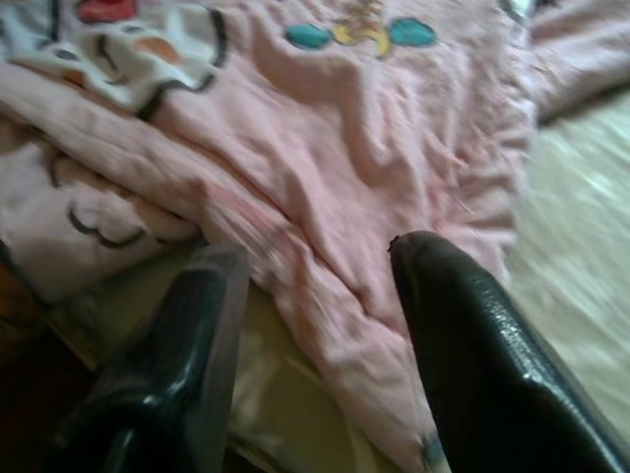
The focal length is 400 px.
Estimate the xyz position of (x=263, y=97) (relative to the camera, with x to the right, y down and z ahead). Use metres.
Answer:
(-0.035, -0.101, 0.291)

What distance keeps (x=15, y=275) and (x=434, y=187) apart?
0.276 meters

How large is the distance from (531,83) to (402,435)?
27.4cm

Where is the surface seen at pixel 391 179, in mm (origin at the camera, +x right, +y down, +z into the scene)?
(54, -36, 261)

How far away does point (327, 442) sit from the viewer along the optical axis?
0.222 meters

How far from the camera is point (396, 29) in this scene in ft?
1.146

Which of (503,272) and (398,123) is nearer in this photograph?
(503,272)

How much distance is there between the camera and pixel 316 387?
0.225m

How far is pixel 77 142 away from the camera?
26.2 centimetres

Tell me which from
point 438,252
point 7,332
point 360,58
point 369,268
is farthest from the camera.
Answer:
point 360,58

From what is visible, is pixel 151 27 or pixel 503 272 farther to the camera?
pixel 151 27

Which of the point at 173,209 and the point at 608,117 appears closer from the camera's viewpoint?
the point at 173,209

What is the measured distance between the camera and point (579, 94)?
0.346 meters

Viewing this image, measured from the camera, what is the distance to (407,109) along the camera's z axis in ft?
0.961

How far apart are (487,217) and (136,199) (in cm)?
23.0

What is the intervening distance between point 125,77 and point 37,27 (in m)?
0.205

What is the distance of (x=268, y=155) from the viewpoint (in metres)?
0.256

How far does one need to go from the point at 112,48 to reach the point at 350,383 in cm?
29.7

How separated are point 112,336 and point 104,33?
0.778ft

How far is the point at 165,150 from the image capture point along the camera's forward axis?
0.830 ft

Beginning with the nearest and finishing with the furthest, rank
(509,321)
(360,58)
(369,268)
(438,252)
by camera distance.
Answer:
(509,321), (438,252), (369,268), (360,58)

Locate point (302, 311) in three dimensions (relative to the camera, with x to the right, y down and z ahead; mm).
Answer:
(-5, 45, 222)

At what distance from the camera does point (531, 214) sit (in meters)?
0.285
